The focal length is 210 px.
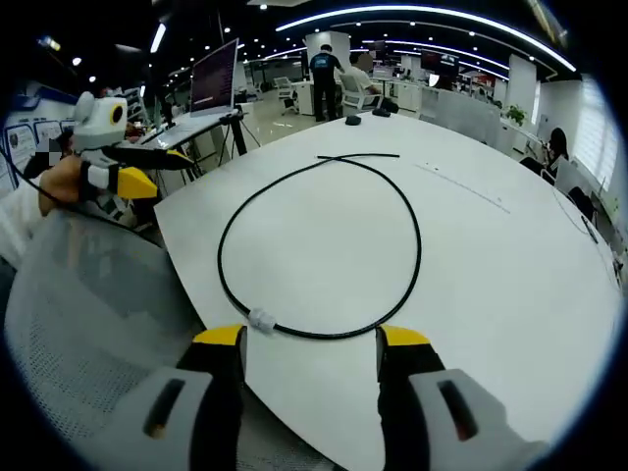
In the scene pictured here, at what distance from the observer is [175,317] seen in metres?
0.23

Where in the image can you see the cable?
[419,245]

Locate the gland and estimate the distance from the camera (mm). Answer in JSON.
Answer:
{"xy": [260, 320], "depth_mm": 227}

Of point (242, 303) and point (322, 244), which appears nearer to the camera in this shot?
point (242, 303)

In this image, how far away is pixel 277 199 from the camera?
1.341 feet

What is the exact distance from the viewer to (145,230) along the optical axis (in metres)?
1.52

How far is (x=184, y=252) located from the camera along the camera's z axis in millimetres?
324

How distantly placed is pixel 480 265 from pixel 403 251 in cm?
14.1

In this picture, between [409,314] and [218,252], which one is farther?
[218,252]

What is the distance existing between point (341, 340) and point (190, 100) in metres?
0.93

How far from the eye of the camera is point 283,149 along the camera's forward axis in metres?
0.60

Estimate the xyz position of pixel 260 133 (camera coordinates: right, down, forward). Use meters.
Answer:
(-0.980, -1.917, 3.396)

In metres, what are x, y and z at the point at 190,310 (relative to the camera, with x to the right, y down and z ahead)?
(-0.197, 0.116, 0.276)

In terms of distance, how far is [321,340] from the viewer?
21.3cm

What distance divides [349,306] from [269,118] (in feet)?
16.64

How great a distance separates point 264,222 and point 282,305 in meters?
0.17

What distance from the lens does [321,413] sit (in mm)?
152

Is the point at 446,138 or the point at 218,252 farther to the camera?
the point at 446,138

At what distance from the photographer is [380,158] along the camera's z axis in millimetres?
516
